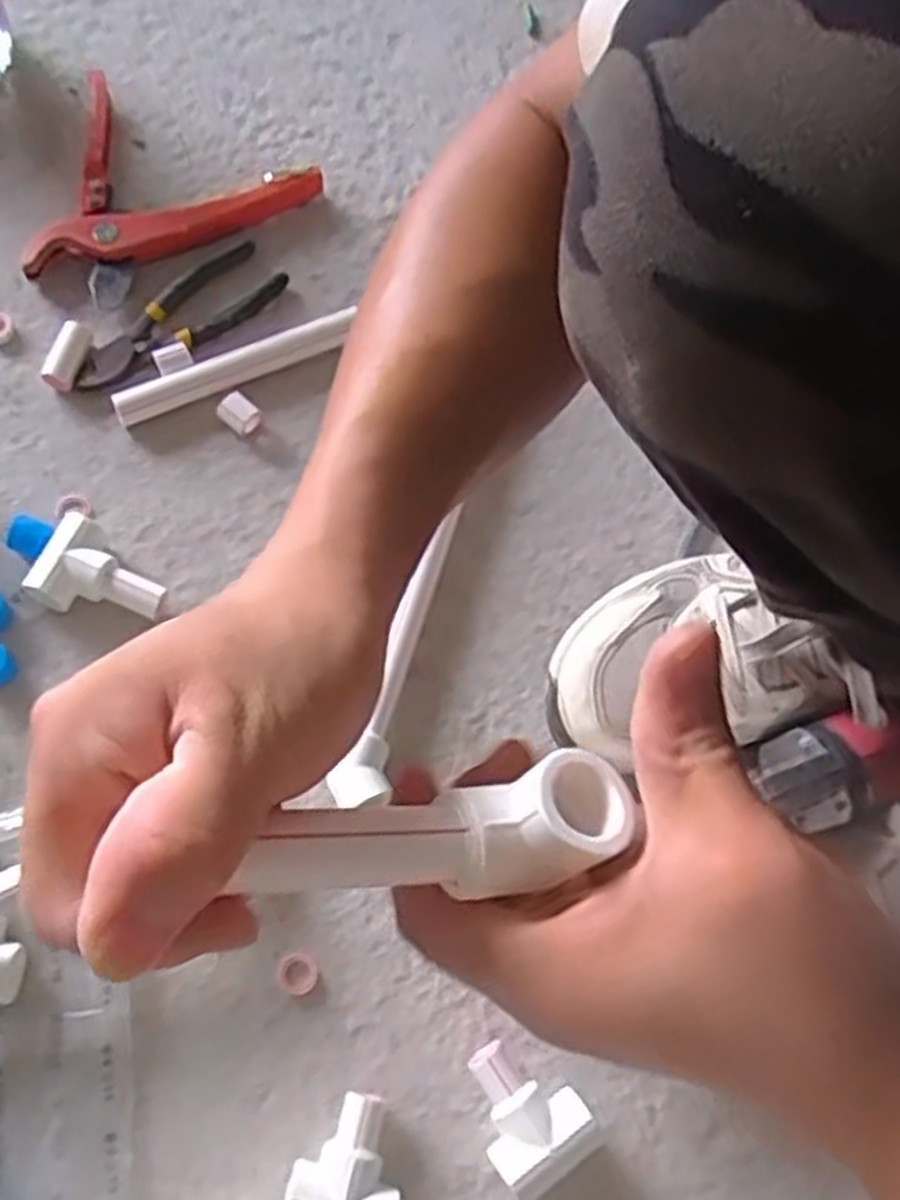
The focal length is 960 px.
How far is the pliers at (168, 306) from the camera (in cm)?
63.8
